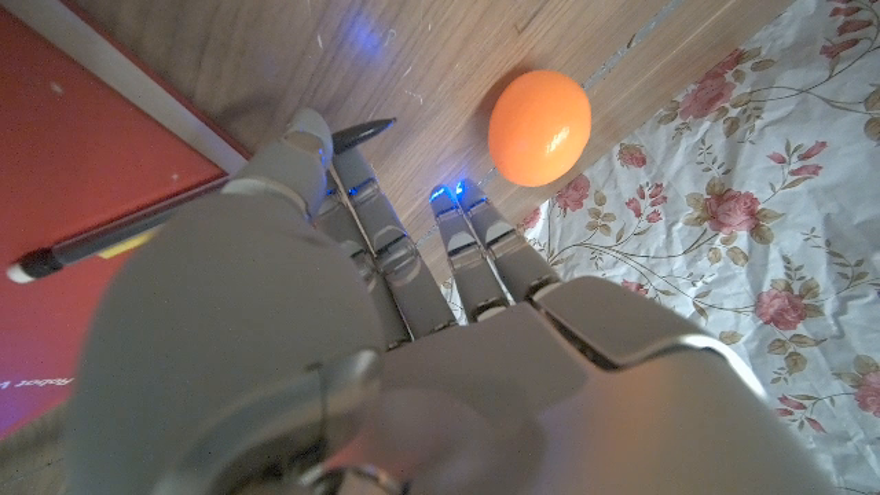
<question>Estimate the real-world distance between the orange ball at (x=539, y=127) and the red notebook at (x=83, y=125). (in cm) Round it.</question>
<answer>Roughly 21 centimetres in a straight line.</answer>
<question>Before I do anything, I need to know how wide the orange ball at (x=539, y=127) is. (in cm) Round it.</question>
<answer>About 7 centimetres across.</answer>
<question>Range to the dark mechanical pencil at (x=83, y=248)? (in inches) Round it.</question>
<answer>Maybe 5 inches.</answer>
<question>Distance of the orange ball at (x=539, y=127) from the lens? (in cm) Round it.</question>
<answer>Roughly 21 centimetres from the viewpoint.</answer>
